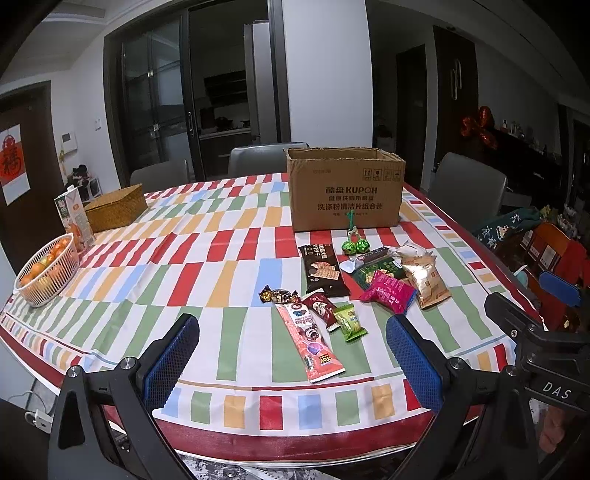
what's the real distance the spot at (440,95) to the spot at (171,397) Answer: 118.6 inches.
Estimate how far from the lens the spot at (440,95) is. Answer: 66.1 inches.
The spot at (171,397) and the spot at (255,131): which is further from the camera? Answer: The spot at (255,131).
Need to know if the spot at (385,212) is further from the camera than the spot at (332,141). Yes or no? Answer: No.
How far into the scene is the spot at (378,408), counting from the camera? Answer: 6.8 inches.
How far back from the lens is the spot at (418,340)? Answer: 3.1 inches.
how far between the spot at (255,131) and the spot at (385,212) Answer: 62.1 inches.
